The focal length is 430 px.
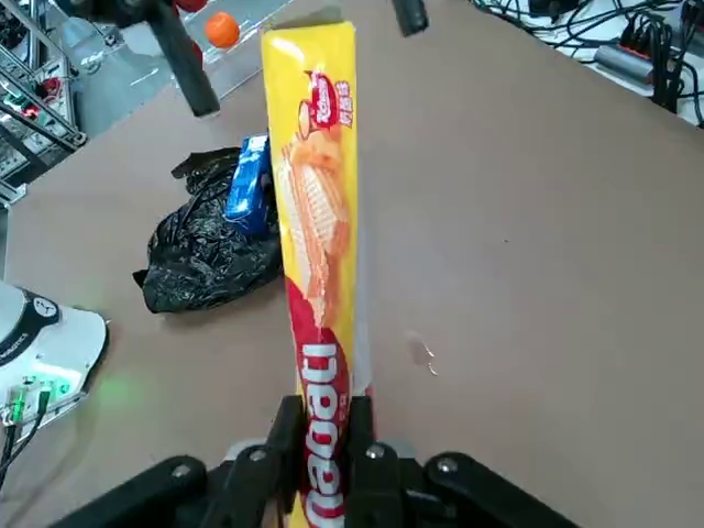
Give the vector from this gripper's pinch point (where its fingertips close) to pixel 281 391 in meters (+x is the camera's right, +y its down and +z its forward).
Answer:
(-0.092, 0.119, 0.436)

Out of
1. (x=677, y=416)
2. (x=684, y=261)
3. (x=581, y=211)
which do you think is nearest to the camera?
(x=677, y=416)

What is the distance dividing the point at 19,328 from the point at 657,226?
2.911 ft

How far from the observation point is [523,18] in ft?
2.592

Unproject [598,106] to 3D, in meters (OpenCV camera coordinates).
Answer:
(0.372, -0.242, 0.641)

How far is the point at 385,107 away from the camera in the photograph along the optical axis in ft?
2.609

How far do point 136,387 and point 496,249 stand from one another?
59.4 cm

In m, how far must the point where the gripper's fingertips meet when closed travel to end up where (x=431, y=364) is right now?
0.404

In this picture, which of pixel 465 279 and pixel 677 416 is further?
pixel 465 279

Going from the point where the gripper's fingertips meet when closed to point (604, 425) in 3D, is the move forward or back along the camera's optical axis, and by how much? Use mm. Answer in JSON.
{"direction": "forward", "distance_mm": 290}

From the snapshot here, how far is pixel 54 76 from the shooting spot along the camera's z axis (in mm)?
2883

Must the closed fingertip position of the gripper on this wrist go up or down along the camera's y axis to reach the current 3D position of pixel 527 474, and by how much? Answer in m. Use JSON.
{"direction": "down", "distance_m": 0.167}

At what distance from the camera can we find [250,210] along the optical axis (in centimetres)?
69.5

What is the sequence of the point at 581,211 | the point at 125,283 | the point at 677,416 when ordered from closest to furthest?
the point at 677,416 < the point at 581,211 < the point at 125,283

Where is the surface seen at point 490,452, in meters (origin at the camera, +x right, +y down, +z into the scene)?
(0.151, 0.207, 0.469)

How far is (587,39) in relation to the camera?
701mm

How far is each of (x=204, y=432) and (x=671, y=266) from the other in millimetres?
641

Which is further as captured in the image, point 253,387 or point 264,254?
point 264,254

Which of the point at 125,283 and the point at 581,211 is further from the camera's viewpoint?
the point at 125,283

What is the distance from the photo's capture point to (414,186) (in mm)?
683

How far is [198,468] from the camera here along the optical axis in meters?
0.106

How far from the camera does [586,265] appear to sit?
53.2 centimetres

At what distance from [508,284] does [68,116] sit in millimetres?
3032

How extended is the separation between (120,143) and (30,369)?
0.629m

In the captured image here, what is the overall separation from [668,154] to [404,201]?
36.2 centimetres

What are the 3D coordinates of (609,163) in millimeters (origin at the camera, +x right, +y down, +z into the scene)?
(357, -143, 589)

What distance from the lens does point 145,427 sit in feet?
2.091
